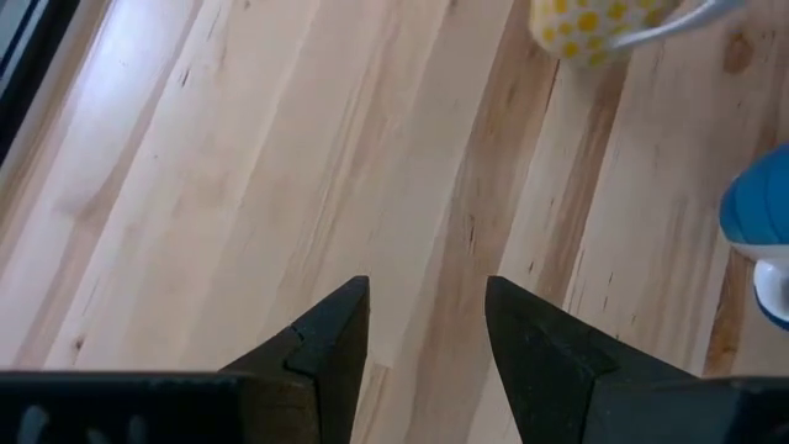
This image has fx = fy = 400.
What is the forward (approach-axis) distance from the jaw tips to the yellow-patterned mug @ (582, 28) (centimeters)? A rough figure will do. 16
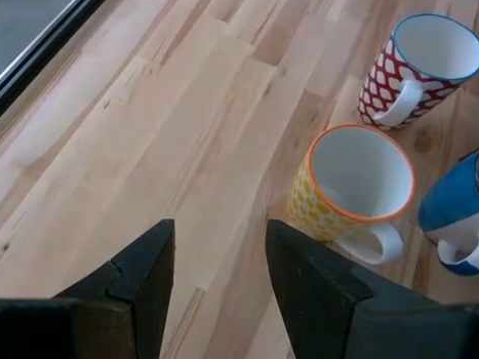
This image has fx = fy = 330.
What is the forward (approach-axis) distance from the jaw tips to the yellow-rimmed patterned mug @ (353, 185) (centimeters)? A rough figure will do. 21
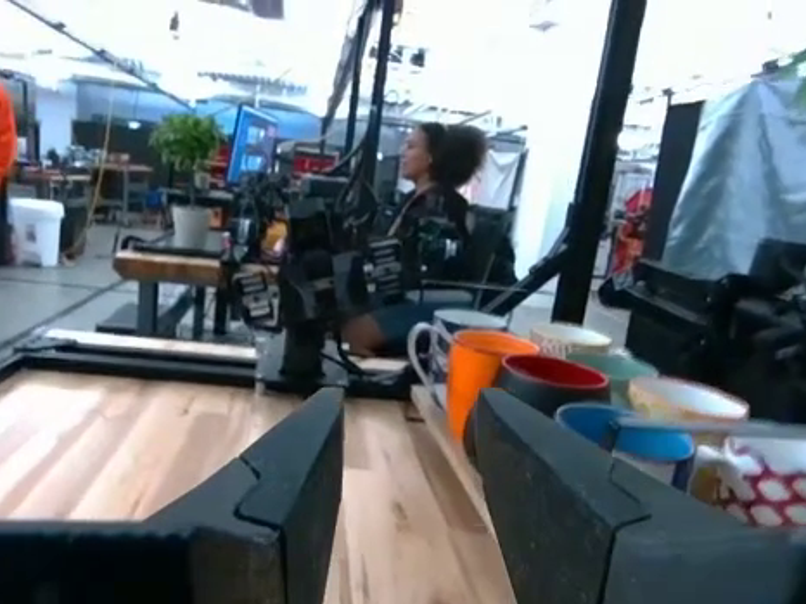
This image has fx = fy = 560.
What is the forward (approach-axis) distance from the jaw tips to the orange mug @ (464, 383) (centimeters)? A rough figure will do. 39
